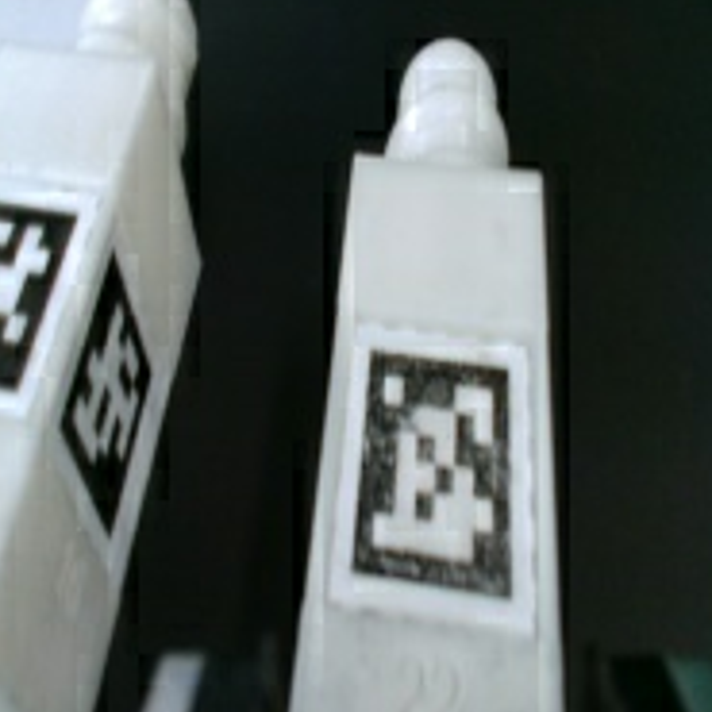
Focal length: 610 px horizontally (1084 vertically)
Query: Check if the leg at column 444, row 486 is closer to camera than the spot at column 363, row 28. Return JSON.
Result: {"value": true}
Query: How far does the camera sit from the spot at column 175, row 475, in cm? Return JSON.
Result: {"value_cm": 11.5}
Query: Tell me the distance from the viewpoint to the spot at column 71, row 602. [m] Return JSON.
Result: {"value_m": 0.093}
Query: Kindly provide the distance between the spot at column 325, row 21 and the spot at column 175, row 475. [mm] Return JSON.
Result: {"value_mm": 83}
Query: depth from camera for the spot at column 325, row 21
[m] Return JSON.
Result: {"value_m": 0.163}
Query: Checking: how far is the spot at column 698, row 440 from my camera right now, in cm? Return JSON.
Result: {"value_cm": 11.2}
